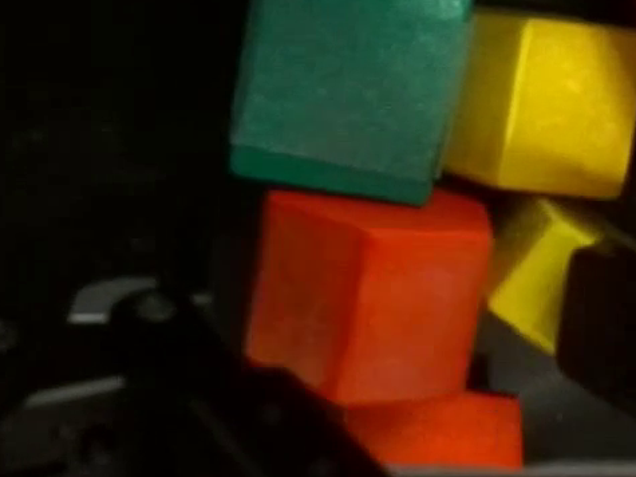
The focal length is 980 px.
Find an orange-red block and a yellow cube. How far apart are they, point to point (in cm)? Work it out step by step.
Orange-red block: pixel (371, 268), depth ≈ 14.7 cm
Yellow cube: pixel (549, 105), depth ≈ 15.5 cm
Gap in the image plane ≈ 3.8 cm
Depth gap = 15.5 − 14.7 = 0.8 cm
Distance = √(gap in the image plane² + depth gap²) = √(3.8² + 0.8²) = 3.9 cm
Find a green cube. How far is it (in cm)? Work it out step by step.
Position in the image: (359, 38)
Edge pixels: (241, 64), (456, 100)
Apparent size = √((456 − 241)² + (100 − 64)²) = 218 px
Physical size ≈ 3.4 cm
Depth = focal length × physical size / apparent size = 980 × 3.4 / 218 = 15.3 cm
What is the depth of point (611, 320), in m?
0.14
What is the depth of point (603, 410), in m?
0.18
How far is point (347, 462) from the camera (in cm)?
8.8
